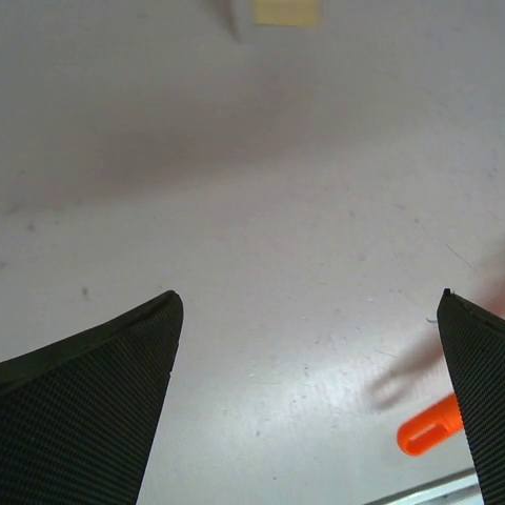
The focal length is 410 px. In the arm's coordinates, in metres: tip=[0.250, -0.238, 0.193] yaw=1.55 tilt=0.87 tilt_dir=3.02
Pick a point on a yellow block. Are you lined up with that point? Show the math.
Yellow block: at (279, 16)
Spot straight below the gripper: (283, 270)
Gap right in the image ≈ -0.005 m
Gap up in the image ≈ 0.199 m
Image right, in the arm's axes = (cos(yaw), sin(yaw)) = (cos(1.55), sin(1.55)) = (0.021, 1.000)
Image up, in the arm's axes = (-sin(yaw), cos(yaw)) = (-1.000, 0.021)
Move = gap right * image right + gap up * image up = -0.005 * (0.021, 1.000) + 0.199 * (-1.000, 0.021) = (-0.199, -0.001) m
Goal = tip + move = (0.250, -0.238) + (-0.199, -0.001) = (0.051, -0.239) m
Length of the move = sqrt((-0.199)^2 + (-0.001)^2) = 0.199 m
Lined up (within 0.02 m)? 0.199 >= 0.02, so no
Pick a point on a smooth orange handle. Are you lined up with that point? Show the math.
Smooth orange handle: at (429, 428)
Spot straight below the gripper: (283, 270)
Gap right in the image ≈ 0.103 m
Gap up in the image ≈ -0.113 m
Image right, in the arm's axes = (cos(yaw), sin(yaw)) = (cos(1.55), sin(1.55)) = (0.021, 1.000)
Image up, in the arm's axes = (-sin(yaw), cos(yaw)) = (-1.000, 0.021)
Move = gap right * image right + gap up * image up = 0.103 * (0.021, 1.000) + (-0.113) * (-1.000, 0.021) = (0.115, 0.101) m
Goal = tip + move = (0.250, -0.238) + (0.115, 0.101) = (0.365, -0.137) m
Length of the move = sqrt(0.115^2 + 0.101^2) = 0.153 m
Lined up (within 0.02 m)? 0.153 >= 0.02, so no
